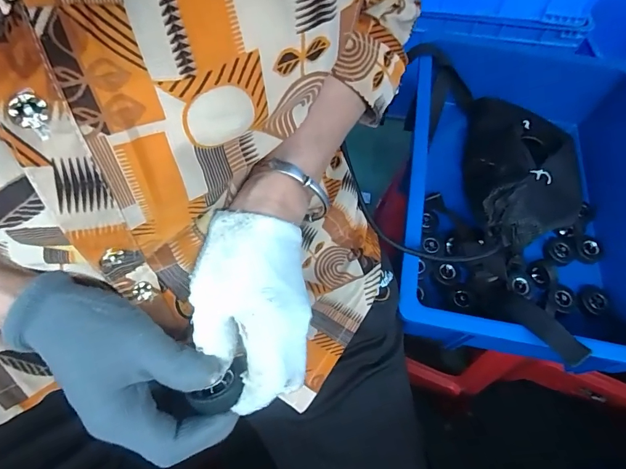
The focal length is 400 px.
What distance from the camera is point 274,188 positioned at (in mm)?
262

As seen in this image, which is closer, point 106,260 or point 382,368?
point 106,260

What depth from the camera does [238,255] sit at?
0.238 metres

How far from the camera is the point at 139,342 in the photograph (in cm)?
22.9

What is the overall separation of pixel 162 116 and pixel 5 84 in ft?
0.176

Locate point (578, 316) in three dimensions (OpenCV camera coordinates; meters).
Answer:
(0.345, 0.107, 0.525)

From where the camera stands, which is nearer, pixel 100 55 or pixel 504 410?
pixel 100 55

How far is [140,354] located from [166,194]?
98 mm

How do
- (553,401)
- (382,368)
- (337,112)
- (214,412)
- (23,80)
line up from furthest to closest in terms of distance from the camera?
(553,401), (382,368), (337,112), (214,412), (23,80)

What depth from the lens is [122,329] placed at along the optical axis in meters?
0.229

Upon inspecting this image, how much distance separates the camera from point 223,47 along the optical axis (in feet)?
0.541

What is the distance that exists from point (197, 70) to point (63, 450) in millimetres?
278

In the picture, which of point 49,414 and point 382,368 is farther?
point 382,368

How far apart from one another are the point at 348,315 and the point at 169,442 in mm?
187

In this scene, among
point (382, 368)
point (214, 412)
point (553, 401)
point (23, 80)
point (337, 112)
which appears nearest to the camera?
point (23, 80)

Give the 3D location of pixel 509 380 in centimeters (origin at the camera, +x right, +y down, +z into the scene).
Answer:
(43.5, 32.4, 88.9)

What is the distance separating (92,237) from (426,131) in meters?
0.440

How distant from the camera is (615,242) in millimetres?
542

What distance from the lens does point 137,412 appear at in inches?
8.70

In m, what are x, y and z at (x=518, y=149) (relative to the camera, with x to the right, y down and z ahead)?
(0.259, -0.107, 0.518)

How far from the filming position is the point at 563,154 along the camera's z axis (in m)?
0.522

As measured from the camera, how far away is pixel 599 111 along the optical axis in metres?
0.603

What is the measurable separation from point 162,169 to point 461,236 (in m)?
0.428
